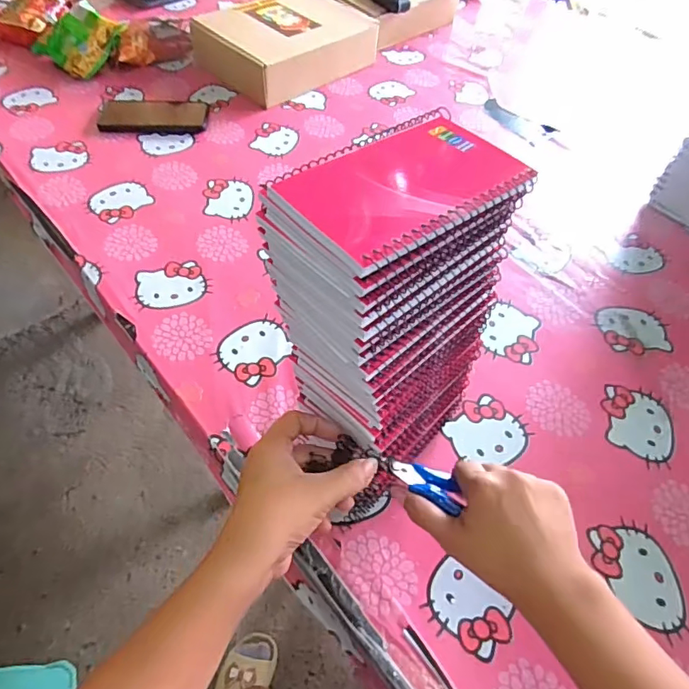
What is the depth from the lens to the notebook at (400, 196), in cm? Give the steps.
Opposite edges: (265, 196), (535, 173)
Real span parallel to the image plane ~ 15.1 cm
Apparent span = sqrt((535 - 265)**2 + (196 - 173)**2) = 271 px
Focal length ~ 500 px
Distance from the camera = focal length * real span / apparent span = 500 * 15.1 / 271 = 27.9 cm
